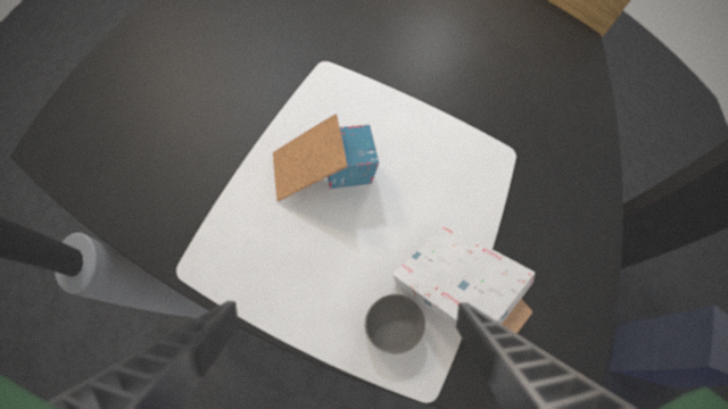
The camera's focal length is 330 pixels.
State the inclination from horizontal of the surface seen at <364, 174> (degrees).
90
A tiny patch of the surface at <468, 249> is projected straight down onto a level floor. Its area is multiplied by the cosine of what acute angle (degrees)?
37
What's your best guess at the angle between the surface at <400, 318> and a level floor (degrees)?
0
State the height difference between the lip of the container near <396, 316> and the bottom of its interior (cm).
2.9
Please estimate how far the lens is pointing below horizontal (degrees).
67
